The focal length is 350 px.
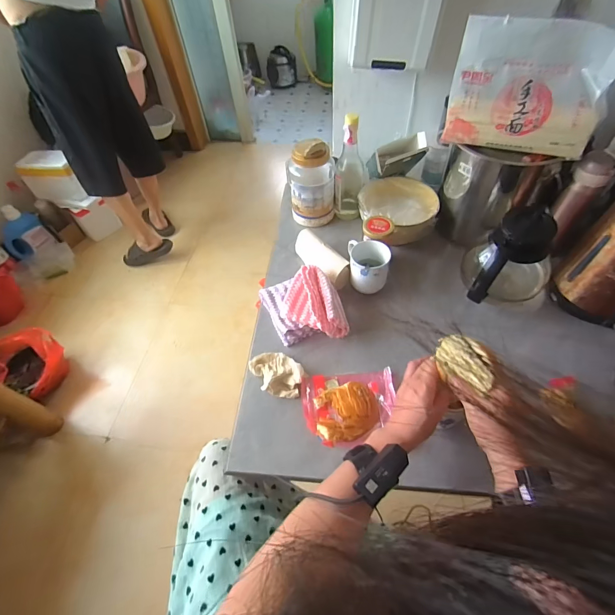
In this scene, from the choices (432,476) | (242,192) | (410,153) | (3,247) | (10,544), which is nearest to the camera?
(432,476)

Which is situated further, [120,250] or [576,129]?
[120,250]

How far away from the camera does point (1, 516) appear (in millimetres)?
1099

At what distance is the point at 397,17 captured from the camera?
663 mm

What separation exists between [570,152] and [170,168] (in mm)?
1981

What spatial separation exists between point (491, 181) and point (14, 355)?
1551 millimetres

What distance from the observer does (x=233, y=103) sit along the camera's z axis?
1.992 m

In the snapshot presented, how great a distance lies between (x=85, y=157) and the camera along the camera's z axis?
4.233 feet

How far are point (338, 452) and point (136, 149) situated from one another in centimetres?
139.0

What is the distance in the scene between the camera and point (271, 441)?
57.5 centimetres

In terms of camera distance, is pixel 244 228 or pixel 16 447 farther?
pixel 244 228

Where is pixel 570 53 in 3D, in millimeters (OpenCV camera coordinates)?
(391, -378, 513)

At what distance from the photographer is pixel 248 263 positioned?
1516 millimetres

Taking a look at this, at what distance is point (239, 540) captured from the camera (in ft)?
1.739

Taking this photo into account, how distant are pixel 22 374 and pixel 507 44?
1.652 meters

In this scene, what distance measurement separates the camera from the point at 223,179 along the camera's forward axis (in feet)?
6.511

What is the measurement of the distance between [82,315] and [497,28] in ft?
5.741

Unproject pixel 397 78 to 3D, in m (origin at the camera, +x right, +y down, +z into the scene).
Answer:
(0.207, -0.528, 0.797)

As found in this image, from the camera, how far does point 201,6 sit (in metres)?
1.660

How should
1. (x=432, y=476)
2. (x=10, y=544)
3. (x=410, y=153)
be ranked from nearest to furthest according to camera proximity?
1. (x=432, y=476)
2. (x=410, y=153)
3. (x=10, y=544)

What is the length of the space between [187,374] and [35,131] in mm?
1416

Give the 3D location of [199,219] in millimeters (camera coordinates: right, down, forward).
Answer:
(-556, -453, 1786)
